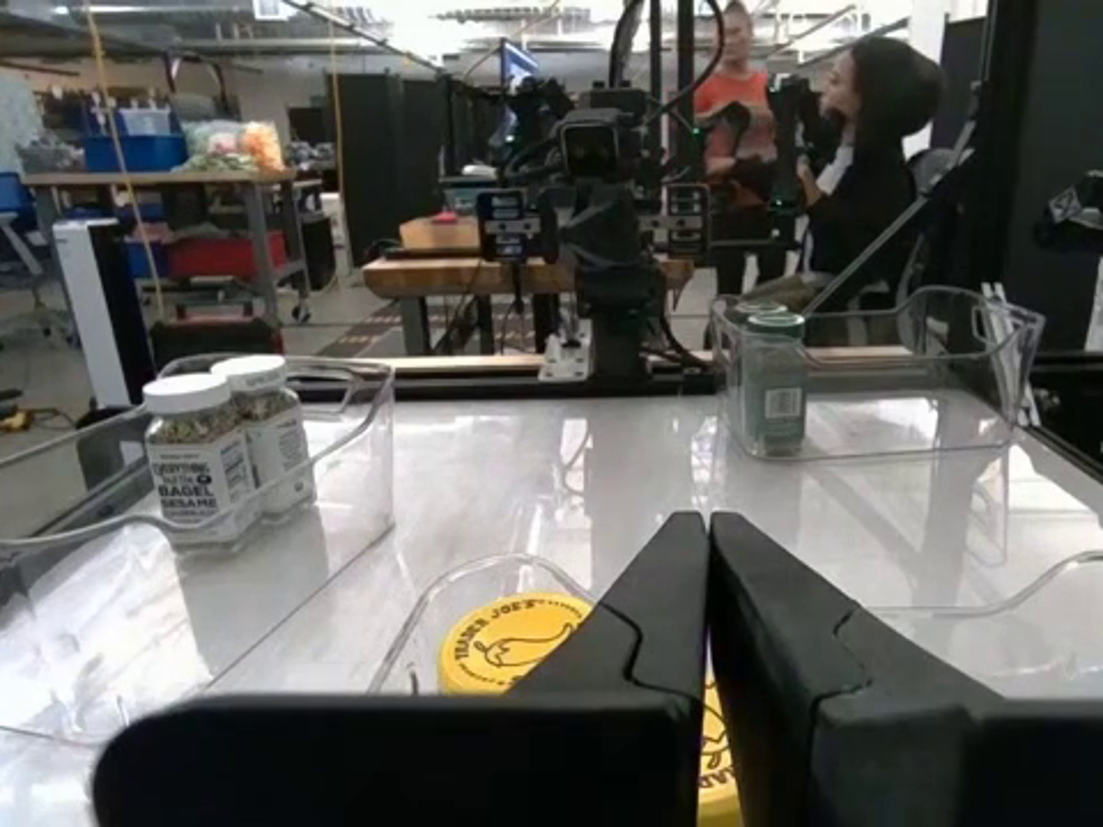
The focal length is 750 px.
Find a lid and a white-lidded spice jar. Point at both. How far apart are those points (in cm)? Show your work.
Lid: at (191, 391), depth ≈ 44.9 cm
White-lidded spice jar: at (196, 449), depth ≈ 44.7 cm
Gap across the image ≈ 3.5 cm
Depth gap = 44.9 - 44.7 = 0.2 cm
Distance = √(gap across the image² + depth gap²) = √(3.5² + 0.2²) = 3.5 cm
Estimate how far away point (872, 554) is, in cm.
47.4
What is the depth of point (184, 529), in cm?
46.1
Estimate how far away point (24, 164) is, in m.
3.949
